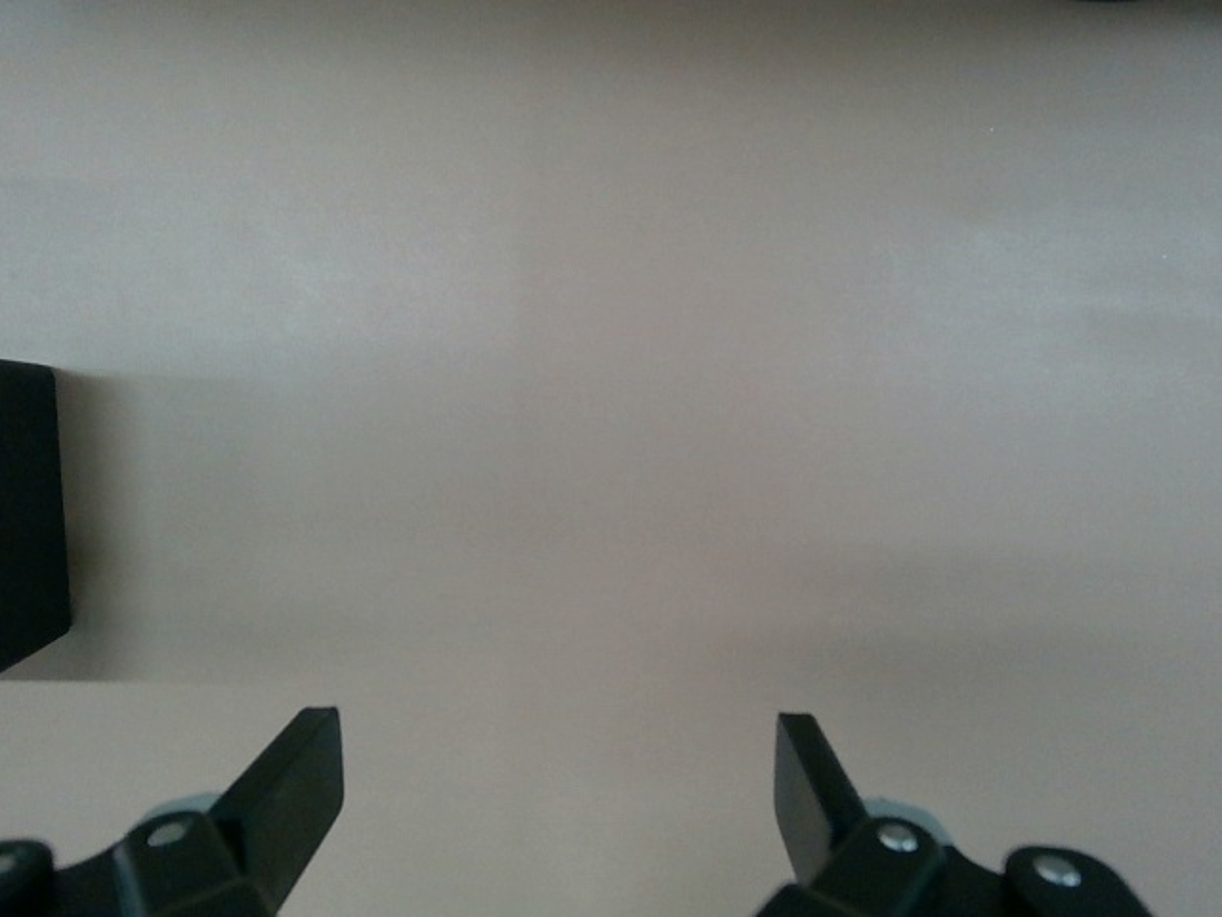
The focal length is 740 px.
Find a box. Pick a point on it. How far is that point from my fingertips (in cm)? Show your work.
Where the fingertips would meet: at (567, 730), depth ≈ 16.4 cm
Box: at (29, 518), depth ≈ 54.7 cm
Forward = object depth − fingertip depth = 54.7 − 16.4 = 38.3 cm
Right of the fingertips ≈ -42.7 cm
Down from the fingertips ≈ -1.7 cm
Distance = √(forward² + right² + down²) = √(38.3² + (-42.7)² + (-1.7)²) = 57.4 cm
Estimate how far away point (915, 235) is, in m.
0.58
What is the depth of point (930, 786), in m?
0.62
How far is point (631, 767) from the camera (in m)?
0.62
